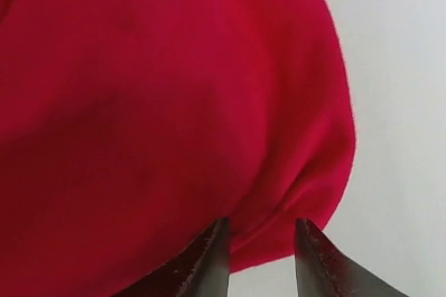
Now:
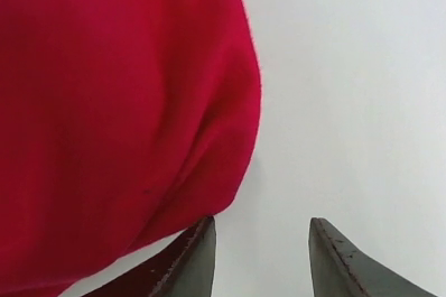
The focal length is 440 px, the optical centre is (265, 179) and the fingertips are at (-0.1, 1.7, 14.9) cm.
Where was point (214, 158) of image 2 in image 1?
[302, 207]
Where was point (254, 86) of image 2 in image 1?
[349, 149]
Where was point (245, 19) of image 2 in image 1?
[347, 88]
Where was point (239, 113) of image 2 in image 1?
[331, 171]
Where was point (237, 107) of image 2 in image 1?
[330, 166]
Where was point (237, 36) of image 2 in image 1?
[338, 104]
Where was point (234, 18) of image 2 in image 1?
[338, 87]
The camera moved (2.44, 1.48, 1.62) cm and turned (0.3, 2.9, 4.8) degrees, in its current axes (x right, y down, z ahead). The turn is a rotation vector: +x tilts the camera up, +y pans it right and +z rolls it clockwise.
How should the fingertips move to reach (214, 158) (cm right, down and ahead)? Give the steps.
Same point in image 1: (302, 207)
Lens distortion: small
Without the rotation = (302, 207) rotated by (-0.3, -2.9, -4.8) degrees = (282, 207)
Disparity in x = 282 - 214 = 68 px
Pixels from centre = 282 - 265 = 17 px
Depth = (focal length * move right - pixels from centre * move ahead) / disparity = (440 * 2.44 - 17 * 1.62) / 68 = (1073.6 - 27.54) / 68 = 1046.06 / 68 = 15.4 cm
Right of the camera = (x - centre x) * depth / focal length = (214 - 265) * 15.4 / 440 = -1.8 cm
Down from the camera = (y - centre y) * depth / focal length = (158 - 179) * 15.4 / 440 = -0.7 cm
Offset = (right, down, depth) - fingertips = (-1.8, -0.7, 15.4) - (-0.1, 1.7, 14.9) = (-1.7, -2.4, 0.5) cm
Between the fingers? no
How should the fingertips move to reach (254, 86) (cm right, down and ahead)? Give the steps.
Same point in image 1: (349, 149)
Lens distortion: small
Without the rotation = (349, 149) rotated by (-0.3, -2.9, -4.8) degrees = (323, 146)
Disparity in x = 323 - 254 = 69 px
Pixels from centre = 323 - 265 = 58 px
Depth = (focal length * move right - pixels from centre * move ahead) / disparity = (440 * 2.44 - 58 * 1.62) / 69 = (1073.6 - 93.96) / 69 = 979.64 / 69 = 14.2 cm
Right of the camera = (x - centre x) * depth / focal length = (254 - 265) * 14.2 / 440 = -0.4 cm
Down from the camera = (y - centre y) * depth / focal length = (86 - 179) * 14.2 / 440 = -3.0 cm
Offset = (right, down, depth) - fingertips = (-0.4, -3.0, 14.2) - (-0.1, 1.7, 14.9) = (-0.3, -4.7, -0.7) cm
Between the fingers? no
